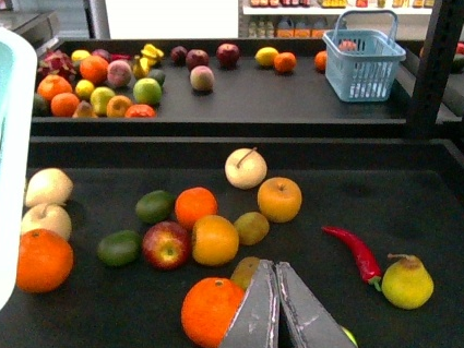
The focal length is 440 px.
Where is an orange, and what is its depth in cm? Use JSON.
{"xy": [214, 311], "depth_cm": 58.0}
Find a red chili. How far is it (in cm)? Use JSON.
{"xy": [360, 253], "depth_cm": 75.2}
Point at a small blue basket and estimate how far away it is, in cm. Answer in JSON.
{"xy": [363, 63], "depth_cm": 132.5}
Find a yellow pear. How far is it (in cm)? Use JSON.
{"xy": [408, 283], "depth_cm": 65.6}
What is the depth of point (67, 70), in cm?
144.8
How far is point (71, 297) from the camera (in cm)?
69.3
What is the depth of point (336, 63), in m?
1.419
